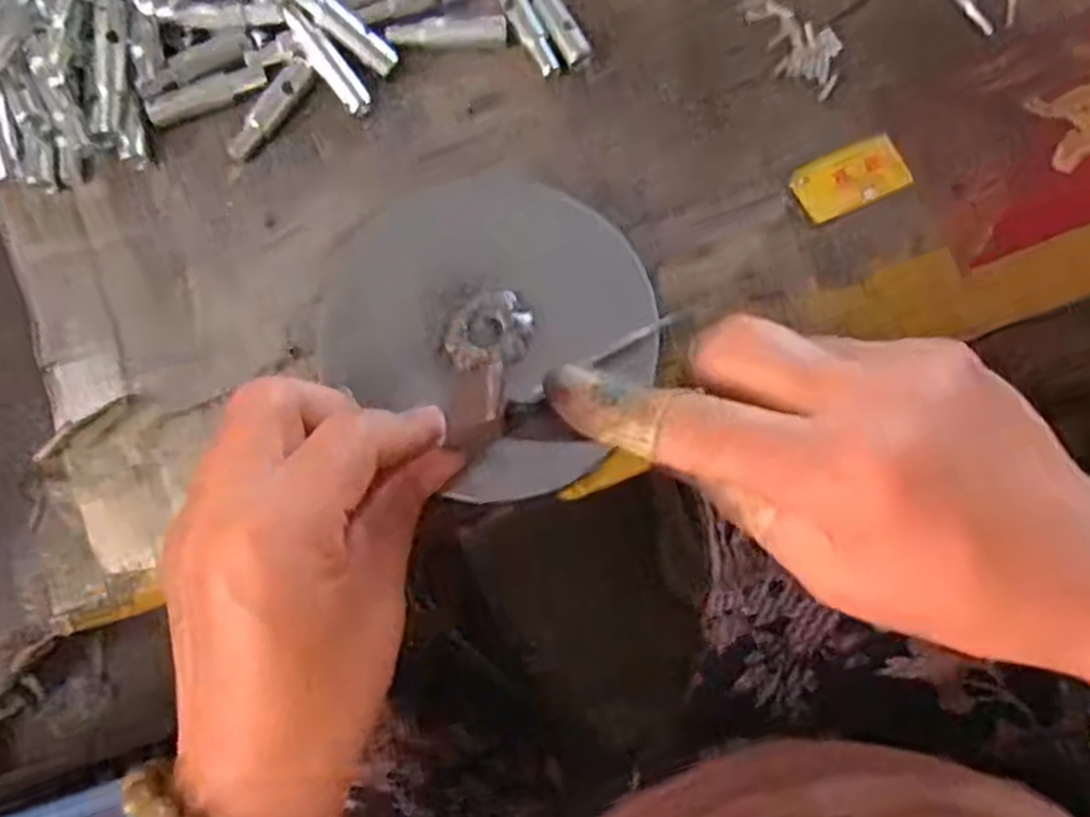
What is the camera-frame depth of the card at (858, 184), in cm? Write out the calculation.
Edge pixels: (796, 203), (902, 155)
True size across the view ≈ 4.7 cm
Size in pixels = √((902 − 796)² + (203 − 155)²) = 116 px
Focal length ≈ 830 px
Depth = focal length × true size ÷ size in pixels = 830 × 4.7 ÷ 116 = 33.6 cm
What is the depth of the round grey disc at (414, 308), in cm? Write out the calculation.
Edge pixels: (316, 339), (660, 341)
True size across the view ≈ 13.2 cm
Size in pixels = √((660 − 316)² + (341 − 339)²) = 344 px
Depth = focal length × true size ÷ size in pixels = 830 × 13.2 ÷ 344 = 31.8 cm
